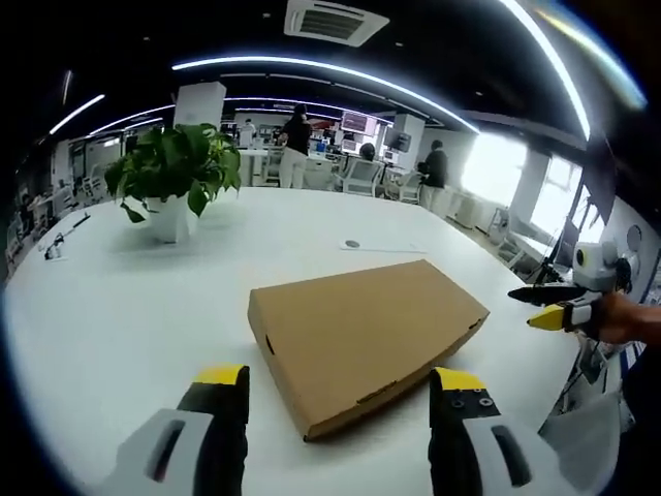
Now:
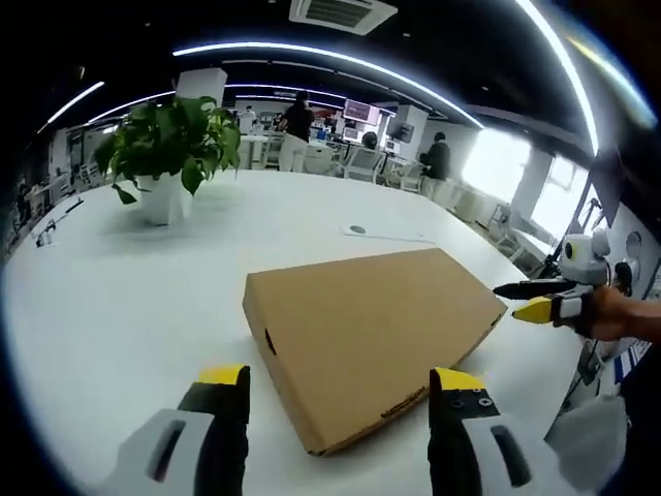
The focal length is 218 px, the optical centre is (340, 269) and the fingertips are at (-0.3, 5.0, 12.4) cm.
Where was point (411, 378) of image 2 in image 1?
[392, 371]
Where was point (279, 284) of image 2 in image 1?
[281, 299]
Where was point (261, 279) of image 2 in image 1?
[264, 294]
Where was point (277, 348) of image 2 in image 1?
[275, 350]
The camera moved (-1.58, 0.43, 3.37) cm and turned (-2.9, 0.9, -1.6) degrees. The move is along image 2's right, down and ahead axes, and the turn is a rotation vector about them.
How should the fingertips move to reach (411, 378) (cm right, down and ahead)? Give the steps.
Match in image 1: (392, 371)
Lens distortion: too large to triangulate
Depth by eye ≈ 13.6 cm
Right of the camera ≈ 5.1 cm
Down from the camera ≈ 7.8 cm
Offset = (right, down, depth) - fingertips = (5.1, 7.8, 13.6) - (-0.3, 5.0, 12.4) = (5.4, 2.8, 1.2) cm
Is that point where the fingertips would close? no
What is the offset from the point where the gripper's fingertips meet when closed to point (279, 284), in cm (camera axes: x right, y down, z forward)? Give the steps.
Match in image 1: (281, 299)
Lens distortion: small
Corrected for the turn = (281, 299) rotated by (2.9, -0.9, 1.6) degrees = (277, 286)
Shift in x = 277 - 279 = -2 px, too small to triangulate
Depth by eye ≈ 18.7 cm
Right of the camera ≈ -5.4 cm
Down from the camera ≈ 1.4 cm
Offset = (right, down, depth) - fingertips = (-5.4, 1.4, 18.7) - (-0.3, 5.0, 12.4) = (-5.1, -3.6, 6.3) cm
Is that point where the fingertips would close? no
